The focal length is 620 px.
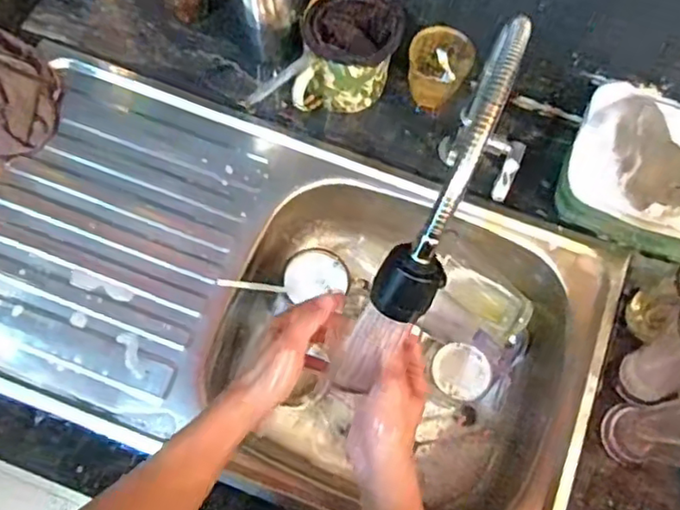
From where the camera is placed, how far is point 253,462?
722 millimetres

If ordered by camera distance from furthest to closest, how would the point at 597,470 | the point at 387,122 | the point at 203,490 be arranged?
1. the point at 387,122
2. the point at 597,470
3. the point at 203,490

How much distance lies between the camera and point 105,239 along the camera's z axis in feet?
2.284

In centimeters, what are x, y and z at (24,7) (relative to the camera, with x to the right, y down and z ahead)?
(-40.2, -31.3, 80.1)

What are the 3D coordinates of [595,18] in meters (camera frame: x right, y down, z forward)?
(0.257, -0.236, 0.639)

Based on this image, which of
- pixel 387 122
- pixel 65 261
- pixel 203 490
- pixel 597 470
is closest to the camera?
pixel 203 490

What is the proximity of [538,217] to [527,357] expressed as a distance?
18.0 cm

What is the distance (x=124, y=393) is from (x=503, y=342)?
0.452m

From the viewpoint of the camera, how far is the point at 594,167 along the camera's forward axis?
66.6cm

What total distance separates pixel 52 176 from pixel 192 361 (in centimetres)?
28.0

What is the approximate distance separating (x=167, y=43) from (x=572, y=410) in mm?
654

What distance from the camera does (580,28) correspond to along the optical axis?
0.652 metres

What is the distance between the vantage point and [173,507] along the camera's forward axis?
45.8 cm

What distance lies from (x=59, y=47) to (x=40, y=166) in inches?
6.29

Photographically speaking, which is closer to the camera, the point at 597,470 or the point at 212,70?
the point at 597,470

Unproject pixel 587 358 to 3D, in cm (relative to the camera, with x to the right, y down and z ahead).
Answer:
(26.8, 11.3, 66.4)

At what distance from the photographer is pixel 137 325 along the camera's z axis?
668 millimetres

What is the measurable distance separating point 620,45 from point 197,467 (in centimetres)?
58.4

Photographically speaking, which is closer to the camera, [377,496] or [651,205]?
[377,496]

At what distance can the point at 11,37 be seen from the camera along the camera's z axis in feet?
2.438

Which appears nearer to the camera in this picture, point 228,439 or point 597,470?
point 228,439

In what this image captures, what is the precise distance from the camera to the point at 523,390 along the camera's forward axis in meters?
0.737

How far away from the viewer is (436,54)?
2.452 feet
